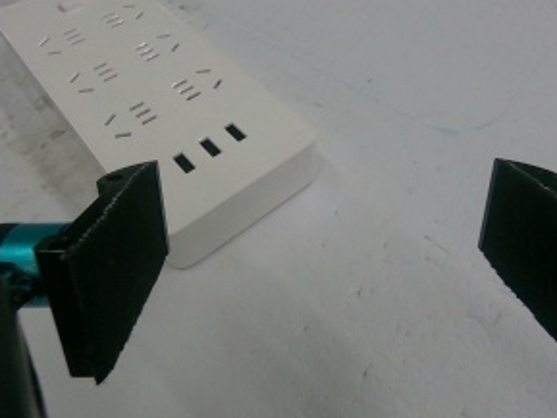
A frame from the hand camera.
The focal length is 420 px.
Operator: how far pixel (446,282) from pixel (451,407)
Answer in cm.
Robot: Roughly 5.0 centimetres.
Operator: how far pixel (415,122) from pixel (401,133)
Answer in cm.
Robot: Roughly 1.3 centimetres.
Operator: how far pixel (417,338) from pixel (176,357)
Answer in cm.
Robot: Roughly 9.6 centimetres.
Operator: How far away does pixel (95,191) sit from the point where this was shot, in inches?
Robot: Around 8.5 inches.
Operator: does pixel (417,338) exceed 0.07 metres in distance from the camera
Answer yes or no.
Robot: Yes.
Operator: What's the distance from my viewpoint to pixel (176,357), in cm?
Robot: Pixel (176,357) sits about 16.7 centimetres away.
